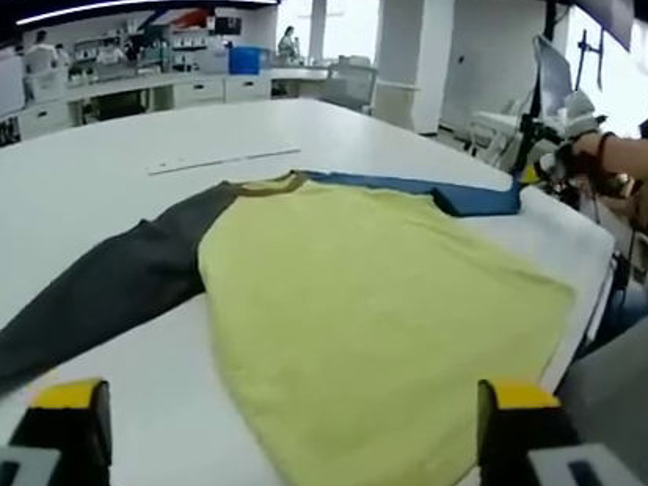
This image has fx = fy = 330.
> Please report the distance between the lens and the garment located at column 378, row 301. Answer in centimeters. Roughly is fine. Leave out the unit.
29
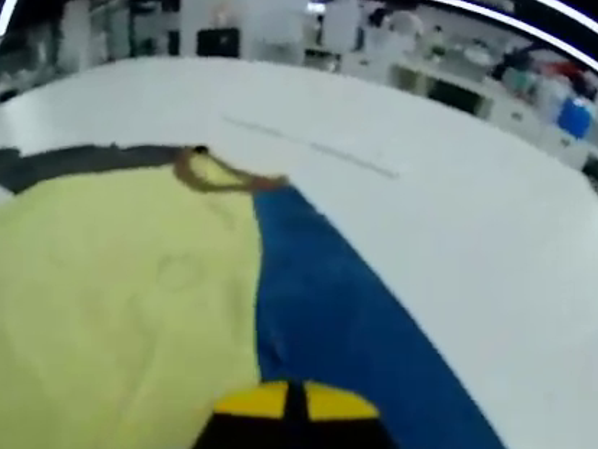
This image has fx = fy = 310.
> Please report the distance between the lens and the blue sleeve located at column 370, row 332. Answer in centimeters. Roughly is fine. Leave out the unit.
17
